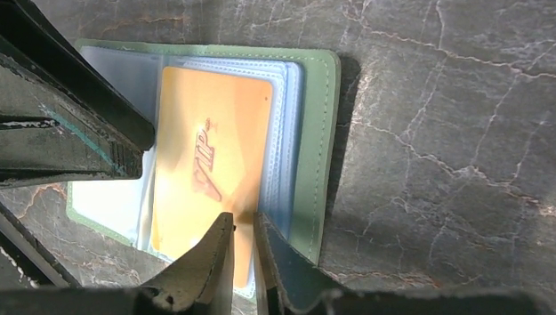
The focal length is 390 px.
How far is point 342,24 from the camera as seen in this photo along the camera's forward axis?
137 millimetres

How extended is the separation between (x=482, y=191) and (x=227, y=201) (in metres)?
0.090

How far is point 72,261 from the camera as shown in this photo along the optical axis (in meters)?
0.234

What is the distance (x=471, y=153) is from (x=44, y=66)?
0.538ft

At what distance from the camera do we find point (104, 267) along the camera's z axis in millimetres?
218

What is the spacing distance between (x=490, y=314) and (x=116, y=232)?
7.86 inches

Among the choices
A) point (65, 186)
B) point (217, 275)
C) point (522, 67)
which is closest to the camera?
point (217, 275)

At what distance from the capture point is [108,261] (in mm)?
214

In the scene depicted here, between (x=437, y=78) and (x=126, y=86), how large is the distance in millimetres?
141

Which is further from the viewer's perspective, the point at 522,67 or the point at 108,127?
the point at 108,127

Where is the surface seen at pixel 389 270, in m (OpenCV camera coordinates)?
(0.038, 0.039, 0.135)

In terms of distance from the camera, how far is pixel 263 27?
15.2 cm

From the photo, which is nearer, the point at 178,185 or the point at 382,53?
the point at 382,53

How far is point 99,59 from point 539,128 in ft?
0.641

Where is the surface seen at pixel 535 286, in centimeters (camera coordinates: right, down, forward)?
(7.4, 3.8, 11.5)

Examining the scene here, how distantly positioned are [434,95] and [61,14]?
209mm

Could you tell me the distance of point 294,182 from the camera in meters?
0.145

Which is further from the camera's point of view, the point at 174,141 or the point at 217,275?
the point at 174,141

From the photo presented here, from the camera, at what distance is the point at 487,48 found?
117 millimetres

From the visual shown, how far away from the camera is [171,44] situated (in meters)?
0.175

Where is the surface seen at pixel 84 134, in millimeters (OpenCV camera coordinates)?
(-72, -8, 137)

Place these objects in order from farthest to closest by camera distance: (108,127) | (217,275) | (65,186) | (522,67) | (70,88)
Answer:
(65,186), (70,88), (108,127), (522,67), (217,275)

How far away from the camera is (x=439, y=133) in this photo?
0.124 metres
